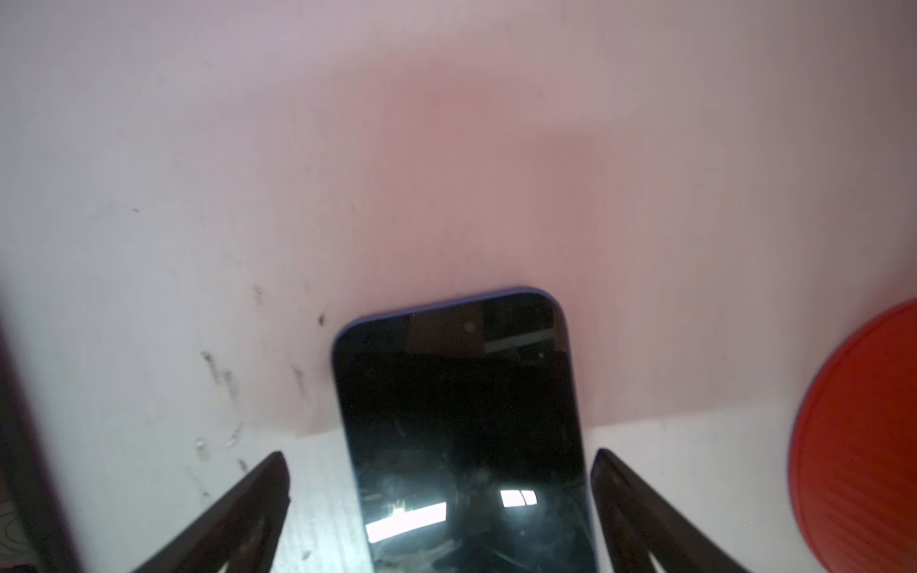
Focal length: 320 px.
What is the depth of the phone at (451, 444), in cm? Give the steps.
Actual span ≈ 7.7 cm
Edge pixels: (351, 459), (579, 427)
Span in the image = √((579 − 351)² + (459 − 427)²) = 230 px
Depth = focal length × actual span ÷ span in the image = 320 × 7.7 ÷ 230 = 10.7 cm
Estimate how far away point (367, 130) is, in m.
0.103
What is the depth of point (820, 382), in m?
0.106
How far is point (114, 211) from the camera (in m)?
0.104
